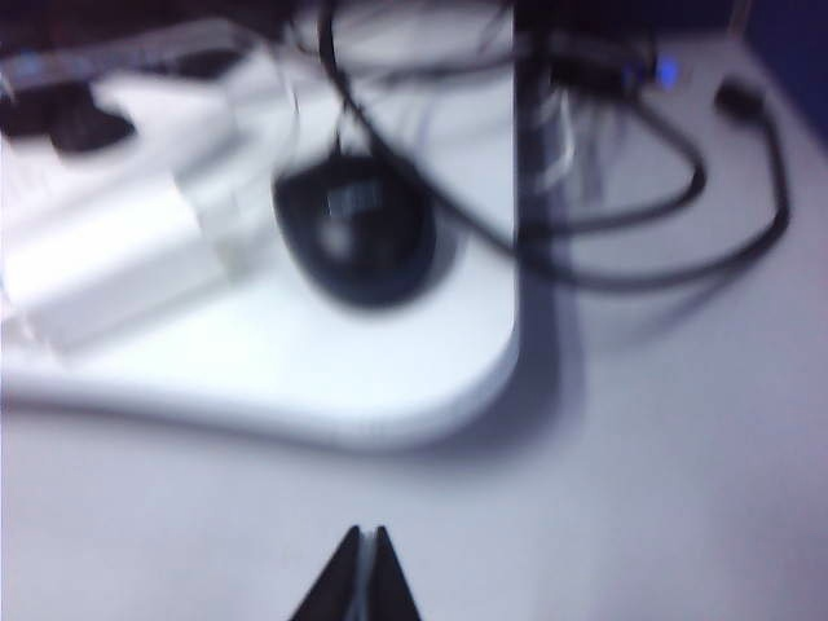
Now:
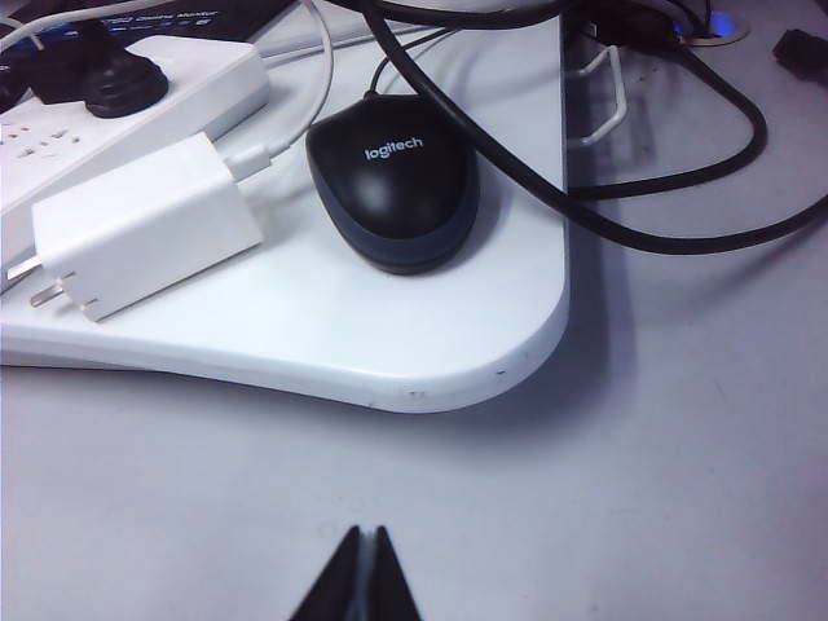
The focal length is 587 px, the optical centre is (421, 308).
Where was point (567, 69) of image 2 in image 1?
[520, 117]
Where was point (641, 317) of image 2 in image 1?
[589, 350]
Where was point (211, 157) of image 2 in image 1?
[180, 206]
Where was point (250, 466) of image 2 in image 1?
[214, 501]
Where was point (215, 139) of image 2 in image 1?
[180, 177]
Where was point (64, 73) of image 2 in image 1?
[34, 116]
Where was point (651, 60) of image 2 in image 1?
[602, 103]
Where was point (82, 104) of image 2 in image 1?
[51, 146]
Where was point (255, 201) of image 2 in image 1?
[222, 244]
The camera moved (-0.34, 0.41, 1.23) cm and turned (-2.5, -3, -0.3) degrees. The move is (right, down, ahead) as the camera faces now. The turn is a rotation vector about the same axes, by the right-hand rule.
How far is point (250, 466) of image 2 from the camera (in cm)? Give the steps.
Same point in image 1: (214, 501)
Lens distortion: small
With the camera's turn undone = (214, 501) rotated by (2.5, 3, 0.3) degrees = (250, 469)
Shift in y = 469 - 466 = 3 px, too small to triangulate
Depth: about 22.5 cm
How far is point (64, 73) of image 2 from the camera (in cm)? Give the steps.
Same point in image 1: (34, 116)
Lens distortion: small
With the camera's turn undone = (34, 116) rotated by (2.5, 3, 0.3) degrees = (72, 92)
Shift in y = 92 - 73 = 19 px
Pixels from centre = 92 - 308 = -216 px
Depth = (focal length * move down - pixels from centre * move ahead) / shift = (587 * 0.41 - (-216) * 1.23) / 19 = (240.67 - (-265.68)) / 19 = 506.35 / 19 = 26.7 cm
